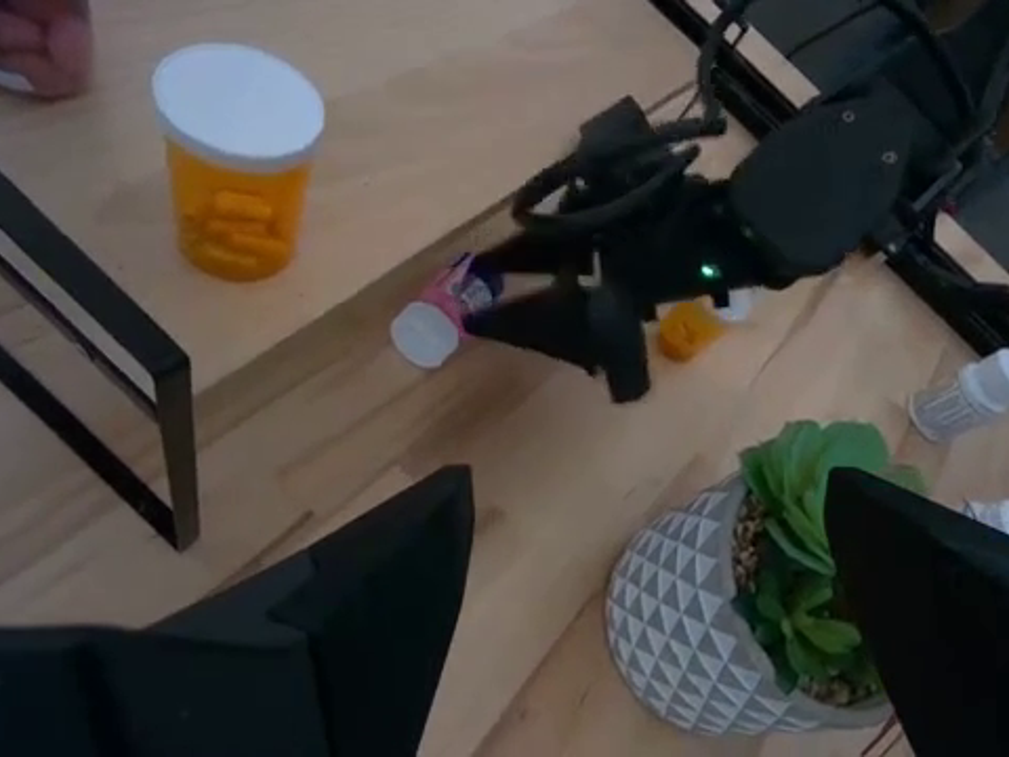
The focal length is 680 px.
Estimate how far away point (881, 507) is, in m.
0.09
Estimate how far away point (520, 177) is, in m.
0.33
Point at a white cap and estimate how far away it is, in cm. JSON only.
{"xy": [240, 106], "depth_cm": 19.7}
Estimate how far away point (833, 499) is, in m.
0.11
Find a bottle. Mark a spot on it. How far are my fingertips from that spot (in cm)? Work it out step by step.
Where the fingertips would meet: pixel (660, 504), depth ≈ 11.0 cm
Bottle: pixel (959, 406), depth ≈ 57.8 cm
Ahead = object depth − fingertip depth = 57.8 − 11.0 = 46.8 cm
Right of the fingertips ≈ 29.9 cm
Down from the fingertips ≈ -0.1 cm
Straight-line distance = √(ahead² + right² + down²) = √(46.8² + 29.9² + (-0.1)²) = 55.5 cm
